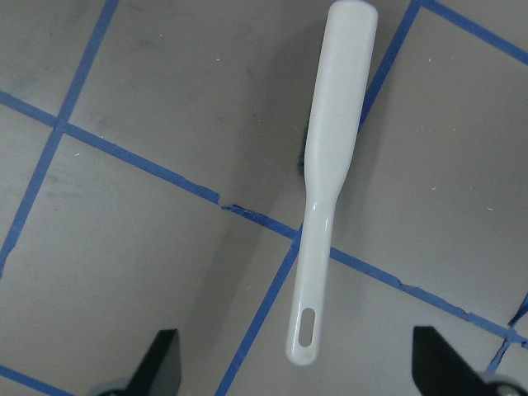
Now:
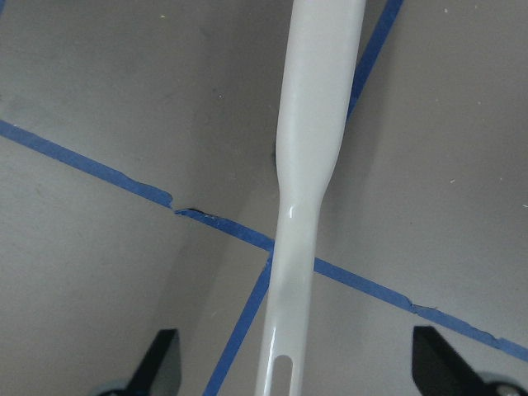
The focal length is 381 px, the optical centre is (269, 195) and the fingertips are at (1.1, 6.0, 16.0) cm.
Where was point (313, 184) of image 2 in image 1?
[331, 188]
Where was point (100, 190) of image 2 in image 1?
[165, 190]
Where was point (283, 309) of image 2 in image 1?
[309, 277]
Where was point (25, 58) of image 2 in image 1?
[112, 88]
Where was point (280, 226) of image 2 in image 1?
[307, 218]
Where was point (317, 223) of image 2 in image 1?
[333, 216]
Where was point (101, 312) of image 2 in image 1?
[160, 284]
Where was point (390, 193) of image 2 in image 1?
[386, 196]
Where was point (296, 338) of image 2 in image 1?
[317, 298]
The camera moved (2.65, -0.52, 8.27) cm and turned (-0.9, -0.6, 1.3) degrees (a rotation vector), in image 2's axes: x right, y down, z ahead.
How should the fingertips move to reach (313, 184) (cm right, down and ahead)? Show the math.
In image 1: (331, 188)
Lens distortion: small
Without the rotation = (331, 188) rotated by (0.9, 0.6, -1.3) degrees = (335, 181)
Disparity in x = 335 − 313 = 22 px
Pixels from centre = 335 − 269 = 66 px
Depth = (focal length × move right − pixels from centre × move ahead) / disparity = (381 × 2.65 − 66 × 8.27) / 22 = (1009.65 − 545.82) / 22 = 463.83 / 22 = 21.1 cm
Right of the camera = (x − centre x) × depth / focal length = (313 − 269) × 21.1 / 381 = 2.4 cm
Down from the camera = (y − centre y) × depth / focal length = (184 − 195) × 21.1 / 381 = -0.6 cm
Offset = (right, down, depth) − fingertips = (2.4, -0.6, 21.1) − (1.1, 6.0, 16.0) = (1.3, -6.6, 5.1) cm
Between the fingers? no
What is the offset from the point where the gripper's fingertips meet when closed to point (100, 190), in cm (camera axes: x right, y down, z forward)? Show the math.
In image 1: (165, 190)
Lens distortion: small
Without the rotation = (165, 190) rotated by (0.9, 0.6, -1.3) degrees = (169, 186)
Disparity in x = 169 − 100 = 69 px
Pixels from centre = 169 − 269 = -100 px
Depth = (focal length × move right − pixels from centre × move ahead) / disparity = (381 × 2.65 − (-100) × 8.27) / 69 = (1009.65 − (-827)) / 69 = 1836.65 / 69 = 26.6 cm
Right of the camera = (x − centre x) × depth / focal length = (100 − 269) × 26.6 / 381 = -11.8 cm
Down from the camera = (y − centre y) × depth / focal length = (190 − 195) × 26.6 / 381 = -0.3 cm
Offset = (right, down, depth) − fingertips = (-11.8, -0.3, 26.6) − (1.1, 6.0, 16.0) = (-12.9, -6.3, 10.6) cm
Between the fingers? no
